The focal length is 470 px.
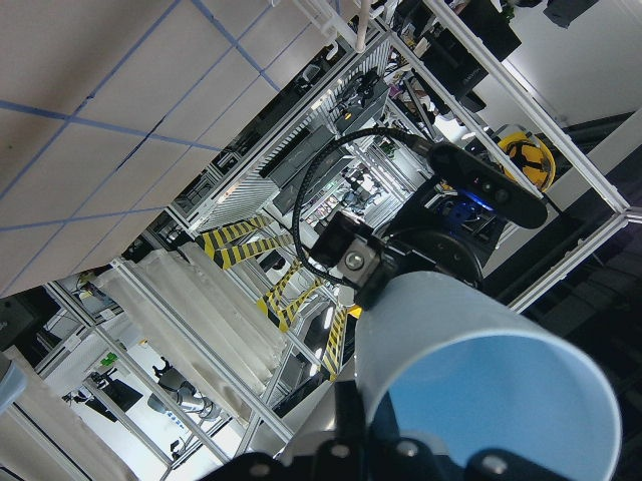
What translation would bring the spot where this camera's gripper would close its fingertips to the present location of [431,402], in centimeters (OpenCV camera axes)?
(3.7, 1.5, 5.1)

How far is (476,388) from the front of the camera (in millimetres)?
205

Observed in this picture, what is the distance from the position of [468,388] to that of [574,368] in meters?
0.065

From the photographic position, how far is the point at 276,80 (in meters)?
1.224

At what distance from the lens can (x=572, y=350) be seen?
0.137m

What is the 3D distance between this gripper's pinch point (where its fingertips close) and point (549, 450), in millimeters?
70

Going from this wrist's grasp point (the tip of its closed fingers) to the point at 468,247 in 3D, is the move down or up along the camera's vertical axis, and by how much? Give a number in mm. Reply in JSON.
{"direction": "up", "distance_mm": 55}

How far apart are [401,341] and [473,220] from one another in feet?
0.646

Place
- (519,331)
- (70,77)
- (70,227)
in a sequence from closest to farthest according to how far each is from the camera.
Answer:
(519,331) < (70,77) < (70,227)

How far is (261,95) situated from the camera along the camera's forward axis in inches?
48.48

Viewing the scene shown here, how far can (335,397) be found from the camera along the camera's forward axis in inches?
5.82

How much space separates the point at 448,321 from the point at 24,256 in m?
0.995

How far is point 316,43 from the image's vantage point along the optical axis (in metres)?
1.220

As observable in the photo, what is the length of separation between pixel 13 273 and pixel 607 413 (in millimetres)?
1068

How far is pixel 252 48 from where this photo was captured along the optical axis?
3.072 feet

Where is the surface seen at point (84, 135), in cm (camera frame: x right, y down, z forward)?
(-37.0, -16.5, 72.0)

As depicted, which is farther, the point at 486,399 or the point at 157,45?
the point at 157,45

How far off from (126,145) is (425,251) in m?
0.734

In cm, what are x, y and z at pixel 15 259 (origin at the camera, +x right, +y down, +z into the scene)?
(-59.2, 3.2, 89.1)

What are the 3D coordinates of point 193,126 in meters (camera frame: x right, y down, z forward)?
(-0.292, -0.259, 1.040)

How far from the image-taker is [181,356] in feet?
7.936

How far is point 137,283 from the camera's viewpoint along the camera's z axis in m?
1.460

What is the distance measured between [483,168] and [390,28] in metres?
1.719

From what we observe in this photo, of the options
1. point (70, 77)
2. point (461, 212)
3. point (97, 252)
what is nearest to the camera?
point (461, 212)

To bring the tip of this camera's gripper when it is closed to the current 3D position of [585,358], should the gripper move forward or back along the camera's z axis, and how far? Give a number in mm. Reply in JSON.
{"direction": "back", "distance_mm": 23}

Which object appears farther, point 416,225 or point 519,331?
point 416,225

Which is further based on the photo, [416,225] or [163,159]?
[163,159]
